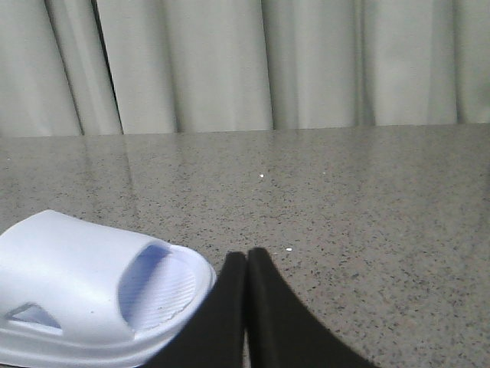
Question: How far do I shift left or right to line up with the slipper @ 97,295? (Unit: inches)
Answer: 3.1 in to the left

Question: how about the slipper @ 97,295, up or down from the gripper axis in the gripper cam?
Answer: down

